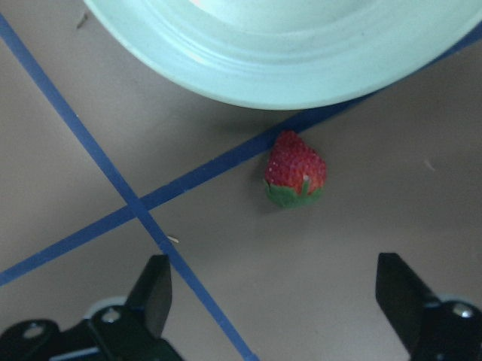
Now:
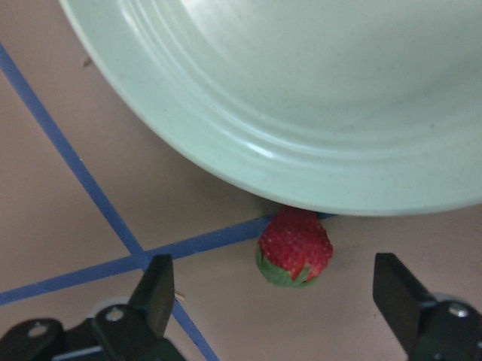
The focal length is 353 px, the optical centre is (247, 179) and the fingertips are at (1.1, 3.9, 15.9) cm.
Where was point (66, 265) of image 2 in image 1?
[68, 228]
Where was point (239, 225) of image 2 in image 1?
[233, 149]
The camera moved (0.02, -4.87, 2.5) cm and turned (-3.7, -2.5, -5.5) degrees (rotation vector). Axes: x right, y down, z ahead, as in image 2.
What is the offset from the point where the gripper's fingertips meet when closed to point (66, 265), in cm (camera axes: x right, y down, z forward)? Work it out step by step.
Same point in image 1: (68, 228)
Lens distortion: small
With the camera's turn undone = (68, 228) rotated by (3.7, 2.5, 5.5) degrees = (85, 188)
Shift in y = 188 - 265 = -77 px
Pixels from centre = 188 - 179 = 9 px
Depth = (focal length · move down - pixels from centre · move ahead) / shift = (353 · (-4.87) - 9 · 2.5) / (-77) = (-1719.11 - 22.5) / (-77) = -1741.61 / (-77) = 22.6 cm
Right of the camera = (x - centre x) · depth / focal length = (66 - 247) · 22.6 / 353 = -11.6 cm
Down from the camera = (y - centre y) · depth / focal length = (265 - 179) · 22.6 / 353 = 5.5 cm
From the fingertips = (right, down, depth) - fingertips = (-11.6, 5.5, 22.6) - (1.1, 3.9, 15.9) = (-12.7, 1.6, 6.7) cm
Would closing now pinch that exact spot? no
